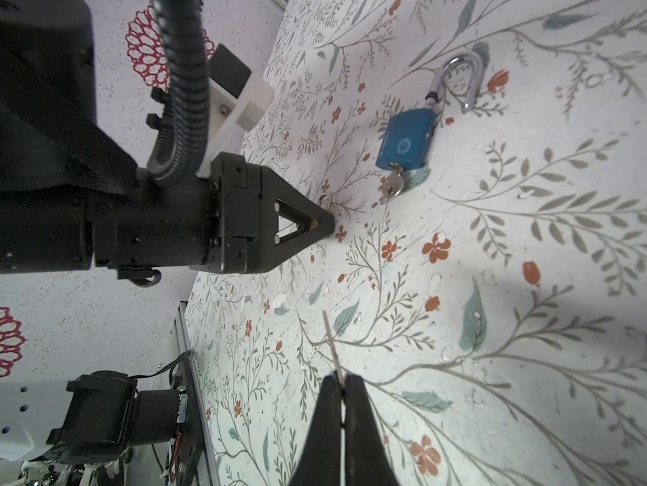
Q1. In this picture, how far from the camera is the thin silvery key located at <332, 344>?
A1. Looks like 19.2 centimetres.

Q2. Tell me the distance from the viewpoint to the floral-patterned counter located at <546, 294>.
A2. I'd estimate 10.4 centimetres.

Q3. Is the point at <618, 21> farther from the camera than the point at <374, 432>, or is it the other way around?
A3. The point at <618, 21> is farther.

